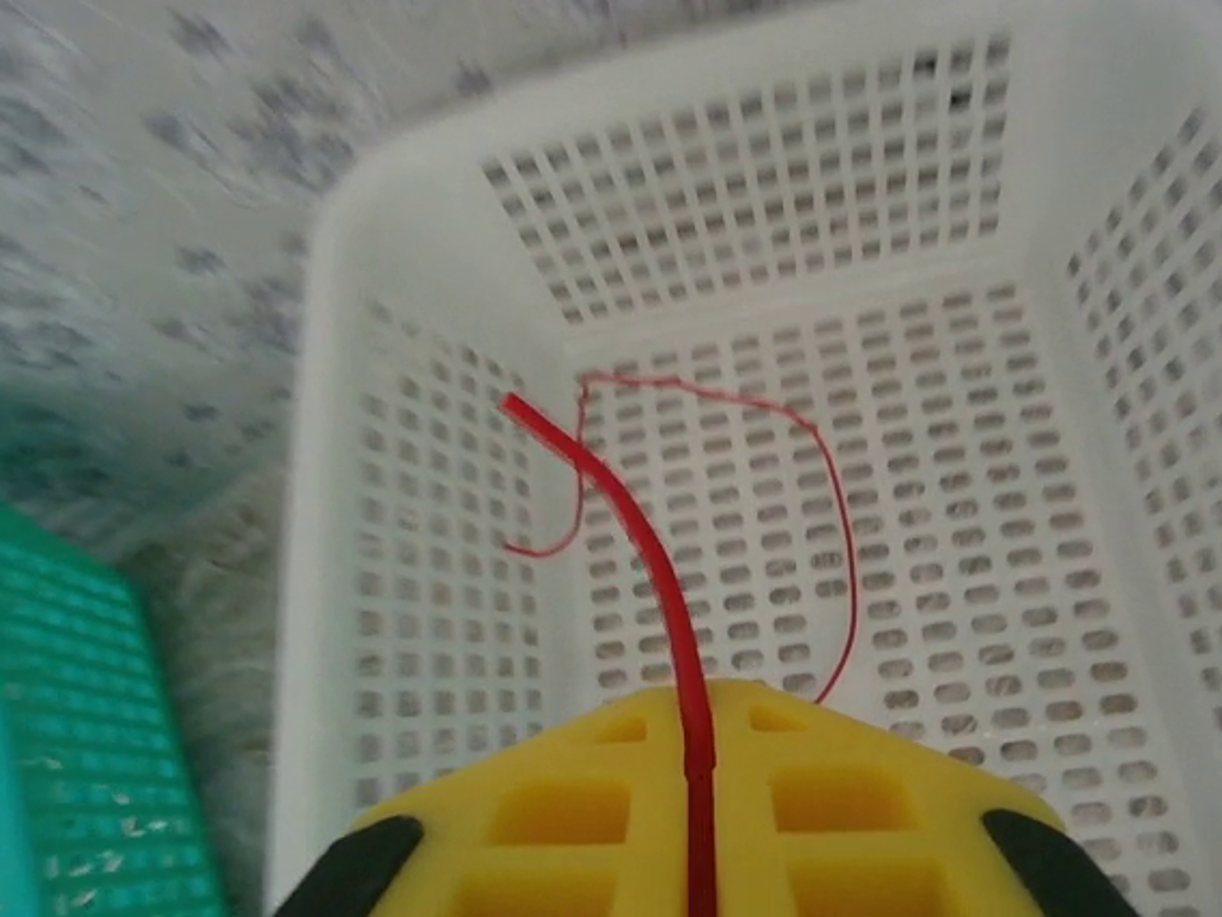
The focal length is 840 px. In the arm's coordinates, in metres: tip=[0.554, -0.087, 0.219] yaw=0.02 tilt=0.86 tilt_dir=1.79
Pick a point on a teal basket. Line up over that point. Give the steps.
Teal basket: at (102, 836)
Going straight down, the gripper lands at: (836, 742)
Error right in the picture: about -0.205 m
Error up in the picture: about -0.022 m
Picture right, in the arm's axes = (cos(yaw), sin(yaw)) = (cos(0.02), sin(0.02)) = (1.000, 0.020)
Picture up, in the arm's axes = (-sin(yaw), cos(yaw)) = (-0.020, 1.000)
Move = error right * picture right + error up * picture up = -0.205 * (1.000, 0.020) + (-0.022) * (-0.020, 1.000) = (-0.205, -0.026) m
New position = tip + move = (0.554, -0.087) + (-0.205, -0.026) = (0.349, -0.113) m
Length of the move = sqrt((-0.205)^2 + (-0.026)^2) = 0.207 m
Lined up to begin with (within 0.02 m)? 0.207 >= 0.02, so no
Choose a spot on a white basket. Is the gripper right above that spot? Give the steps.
White basket: at (1016, 222)
Going straight down, the gripper lands at: (836, 742)
Error right in the picture: about 0.078 m
Error up in the picture: about 0.166 m
Picture right, in the arm's axes = (cos(yaw), sin(yaw)) = (cos(0.02), sin(0.02)) = (1.000, 0.020)
Picture up, in the arm's axes = (-sin(yaw), cos(yaw)) = (-0.020, 1.000)
Move = error right * picture right + error up * picture up = 0.078 * (1.000, 0.020) + 0.166 * (-0.020, 1.000) = (0.075, 0.168) m
New position = tip + move = (0.554, -0.087) + (0.075, 0.168) = (0.629, 0.081) m
Length of the move = sqrt(0.075^2 + 0.168^2) = 0.184 m
Lined up (within 0.02 m)? 0.184 >= 0.02, so no
